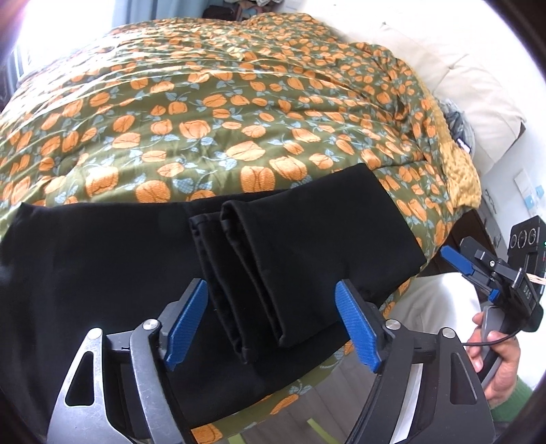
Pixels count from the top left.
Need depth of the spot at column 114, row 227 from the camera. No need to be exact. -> about 16 cm
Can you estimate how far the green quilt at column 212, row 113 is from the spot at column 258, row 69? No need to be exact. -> about 29 cm
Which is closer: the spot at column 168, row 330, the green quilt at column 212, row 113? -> the spot at column 168, row 330
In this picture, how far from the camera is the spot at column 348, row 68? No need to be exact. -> about 60 cm
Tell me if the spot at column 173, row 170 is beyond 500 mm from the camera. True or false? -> false
